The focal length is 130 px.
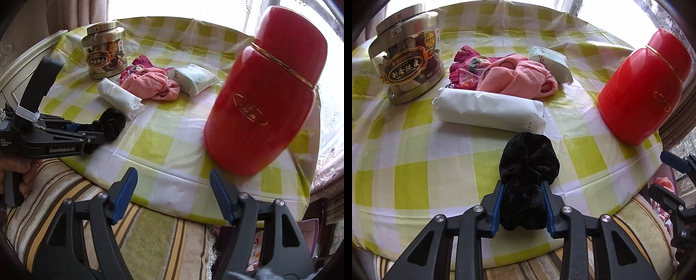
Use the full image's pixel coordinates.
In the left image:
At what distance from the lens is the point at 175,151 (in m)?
0.207

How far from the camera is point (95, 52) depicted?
25.8 cm

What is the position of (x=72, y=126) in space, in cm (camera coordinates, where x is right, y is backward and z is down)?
(-16.4, -16.9, -1.2)

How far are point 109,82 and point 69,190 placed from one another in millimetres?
230

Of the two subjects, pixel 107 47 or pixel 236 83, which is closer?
pixel 236 83

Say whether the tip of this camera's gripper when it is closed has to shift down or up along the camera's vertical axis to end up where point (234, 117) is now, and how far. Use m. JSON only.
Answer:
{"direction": "up", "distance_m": 0.055}

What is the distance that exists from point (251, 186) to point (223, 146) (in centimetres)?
9.1

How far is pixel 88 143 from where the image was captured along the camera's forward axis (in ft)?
0.537

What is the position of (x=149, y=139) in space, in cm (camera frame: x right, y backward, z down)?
(-4.0, -21.7, 0.9)

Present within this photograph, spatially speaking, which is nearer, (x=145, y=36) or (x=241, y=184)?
(x=241, y=184)

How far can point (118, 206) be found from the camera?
6.9 centimetres

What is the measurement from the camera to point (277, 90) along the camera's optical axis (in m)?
0.088

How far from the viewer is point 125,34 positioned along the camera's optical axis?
0.942 ft

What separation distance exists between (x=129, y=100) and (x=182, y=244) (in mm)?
241

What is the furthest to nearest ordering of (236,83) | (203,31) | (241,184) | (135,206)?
(203,31)
(241,184)
(135,206)
(236,83)

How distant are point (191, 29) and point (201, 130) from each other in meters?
0.459

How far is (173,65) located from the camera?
40.4 centimetres

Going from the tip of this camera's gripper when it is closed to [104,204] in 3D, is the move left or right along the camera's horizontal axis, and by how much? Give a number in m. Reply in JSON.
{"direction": "left", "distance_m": 0.044}

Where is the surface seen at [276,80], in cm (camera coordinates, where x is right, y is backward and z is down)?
(9.2, -8.5, -4.8)

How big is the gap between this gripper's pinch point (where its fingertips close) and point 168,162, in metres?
0.067

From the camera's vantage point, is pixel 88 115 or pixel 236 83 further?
pixel 88 115

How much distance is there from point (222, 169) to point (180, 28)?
545mm

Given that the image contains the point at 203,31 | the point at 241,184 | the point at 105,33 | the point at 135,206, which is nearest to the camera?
the point at 135,206

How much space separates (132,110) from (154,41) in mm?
414

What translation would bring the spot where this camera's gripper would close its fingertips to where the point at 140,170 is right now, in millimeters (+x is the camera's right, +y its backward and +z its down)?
(-50, -54, 16)

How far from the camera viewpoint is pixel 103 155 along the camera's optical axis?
7.50 inches

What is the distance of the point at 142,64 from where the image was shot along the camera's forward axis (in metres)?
0.346
